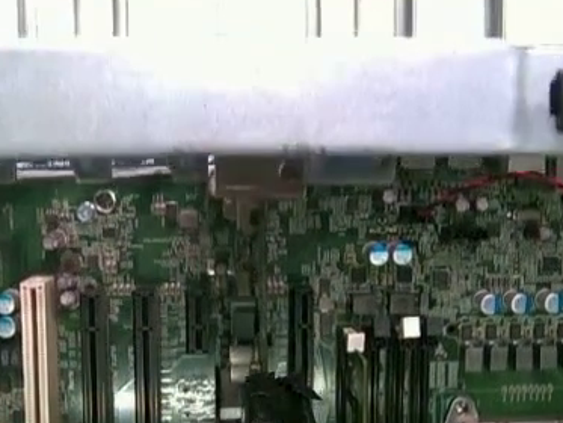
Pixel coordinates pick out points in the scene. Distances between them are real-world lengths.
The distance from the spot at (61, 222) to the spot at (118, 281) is 3 cm.
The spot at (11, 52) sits 8 cm from the camera.
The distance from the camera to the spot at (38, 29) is 24 cm.
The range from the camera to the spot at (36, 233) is 23 cm.
